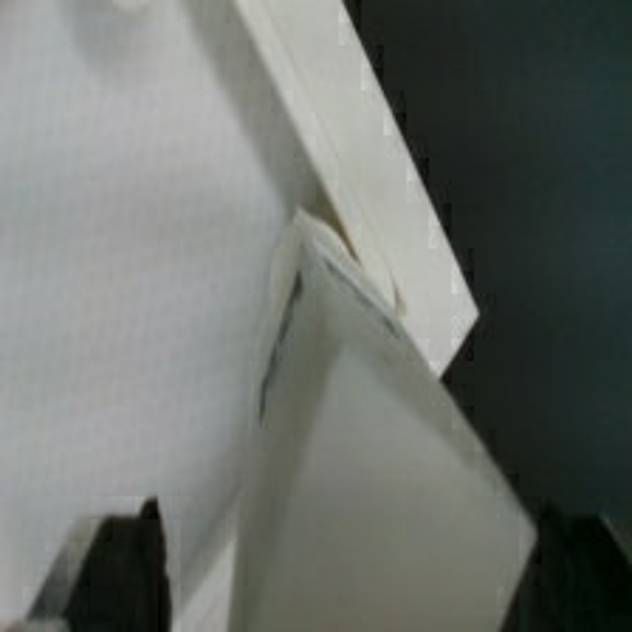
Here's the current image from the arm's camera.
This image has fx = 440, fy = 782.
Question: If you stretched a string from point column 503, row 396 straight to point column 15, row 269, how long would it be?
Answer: Point column 503, row 396 and point column 15, row 269 sit about 0.212 meters from each other.

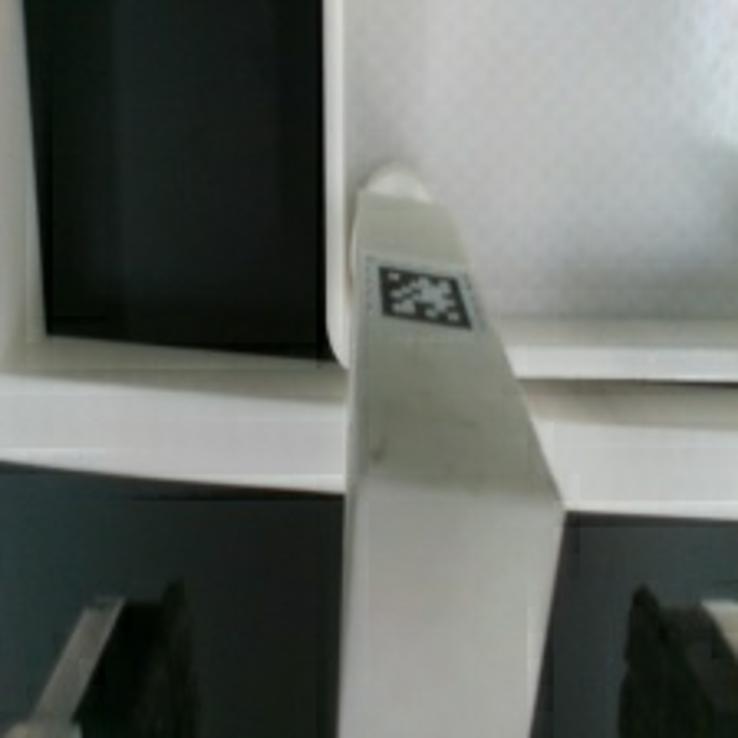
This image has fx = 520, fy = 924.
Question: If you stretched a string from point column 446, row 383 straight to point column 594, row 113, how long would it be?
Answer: Point column 446, row 383 and point column 594, row 113 sit about 0.143 meters from each other.

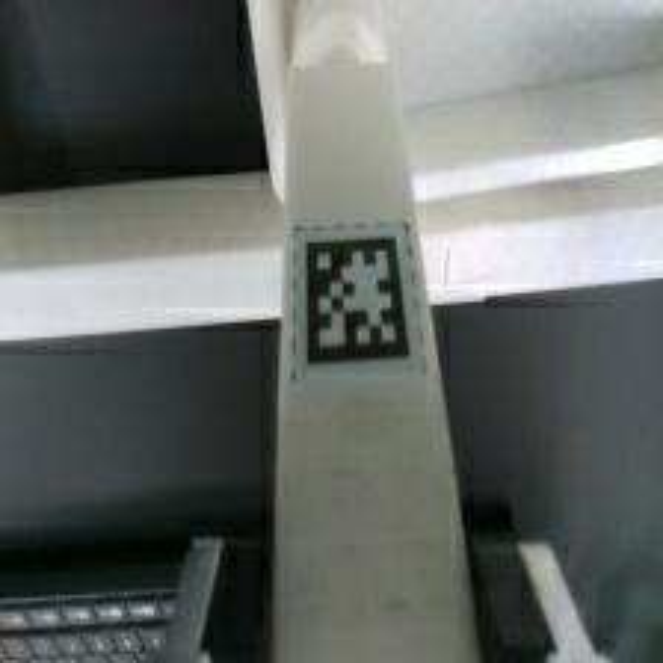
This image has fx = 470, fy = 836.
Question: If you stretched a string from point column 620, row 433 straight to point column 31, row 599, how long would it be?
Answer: Point column 620, row 433 and point column 31, row 599 sit about 0.374 meters from each other.

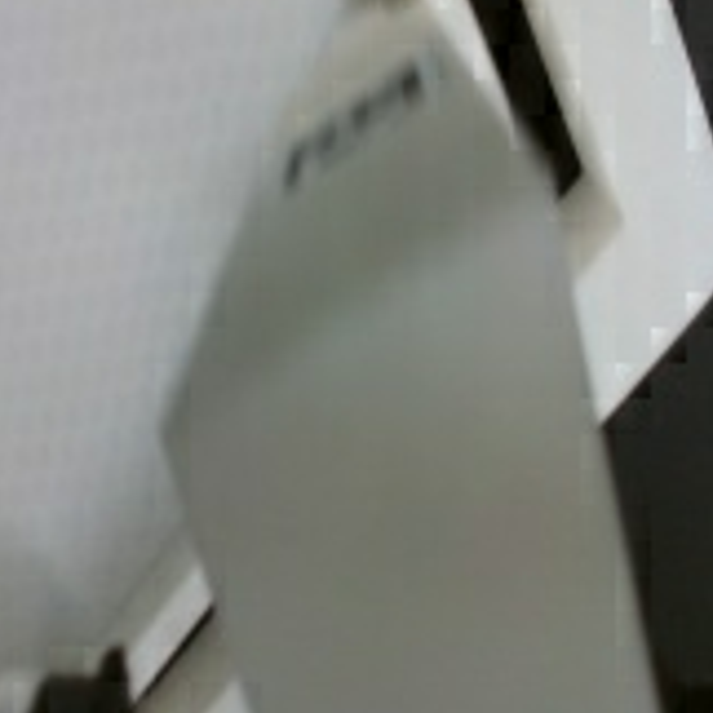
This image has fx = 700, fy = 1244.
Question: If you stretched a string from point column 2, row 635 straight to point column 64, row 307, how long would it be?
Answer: Point column 2, row 635 and point column 64, row 307 sit about 0.062 meters from each other.

